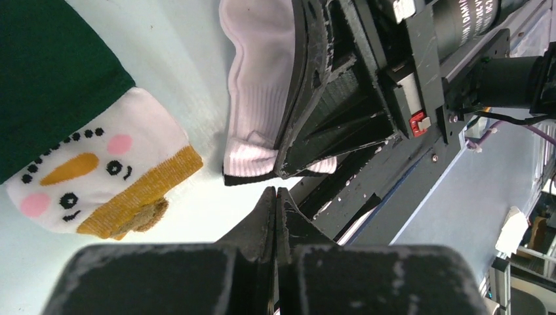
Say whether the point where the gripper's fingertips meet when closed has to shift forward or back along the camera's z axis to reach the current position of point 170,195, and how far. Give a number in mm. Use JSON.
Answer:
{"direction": "forward", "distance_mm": 27}

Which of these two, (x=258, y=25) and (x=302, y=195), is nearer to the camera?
(x=258, y=25)

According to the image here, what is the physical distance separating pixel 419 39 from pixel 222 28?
11.3 cm

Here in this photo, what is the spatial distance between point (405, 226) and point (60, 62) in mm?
365

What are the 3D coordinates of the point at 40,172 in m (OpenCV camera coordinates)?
(-0.105, 0.006, 0.122)

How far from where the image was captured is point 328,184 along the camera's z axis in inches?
10.73

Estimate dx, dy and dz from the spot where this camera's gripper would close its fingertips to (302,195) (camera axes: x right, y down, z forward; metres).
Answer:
(0.023, 0.017, 0.117)

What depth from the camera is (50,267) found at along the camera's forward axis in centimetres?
14.7

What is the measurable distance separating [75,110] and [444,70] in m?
0.376

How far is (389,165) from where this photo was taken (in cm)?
30.8

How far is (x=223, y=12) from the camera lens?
6.59 inches

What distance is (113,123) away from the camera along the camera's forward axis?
0.439 ft

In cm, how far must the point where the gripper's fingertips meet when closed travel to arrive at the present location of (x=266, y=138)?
5.7

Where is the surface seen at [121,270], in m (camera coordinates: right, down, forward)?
(-0.018, 0.013, 0.032)

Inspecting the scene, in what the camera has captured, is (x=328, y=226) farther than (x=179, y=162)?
Yes

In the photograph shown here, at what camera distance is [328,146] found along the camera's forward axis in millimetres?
185

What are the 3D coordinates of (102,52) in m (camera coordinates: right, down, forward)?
(-0.079, -0.047, 0.125)

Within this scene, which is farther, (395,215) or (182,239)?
(395,215)

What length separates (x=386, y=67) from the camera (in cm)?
13.2

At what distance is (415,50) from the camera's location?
0.376 ft

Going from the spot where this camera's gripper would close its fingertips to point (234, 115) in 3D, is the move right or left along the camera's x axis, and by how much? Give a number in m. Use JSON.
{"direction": "left", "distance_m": 0.029}

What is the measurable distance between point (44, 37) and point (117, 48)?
3.4 cm

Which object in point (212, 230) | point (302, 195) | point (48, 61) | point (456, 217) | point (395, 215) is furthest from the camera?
point (456, 217)

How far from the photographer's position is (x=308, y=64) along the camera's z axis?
0.473ft

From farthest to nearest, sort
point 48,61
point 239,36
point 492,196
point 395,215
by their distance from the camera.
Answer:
point 492,196 > point 395,215 > point 239,36 > point 48,61

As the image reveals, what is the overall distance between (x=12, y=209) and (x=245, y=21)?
15.8cm

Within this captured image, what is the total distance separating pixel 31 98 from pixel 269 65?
4.96 inches
